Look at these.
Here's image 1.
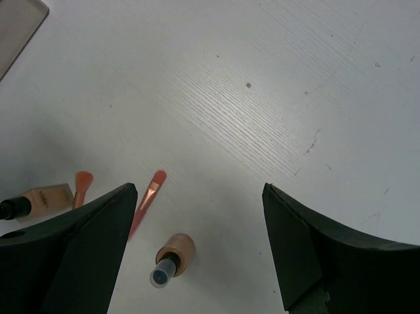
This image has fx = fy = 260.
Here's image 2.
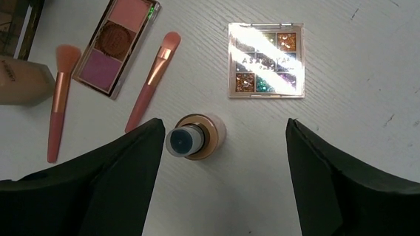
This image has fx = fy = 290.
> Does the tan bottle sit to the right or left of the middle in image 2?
Left.
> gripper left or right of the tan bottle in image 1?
Right.
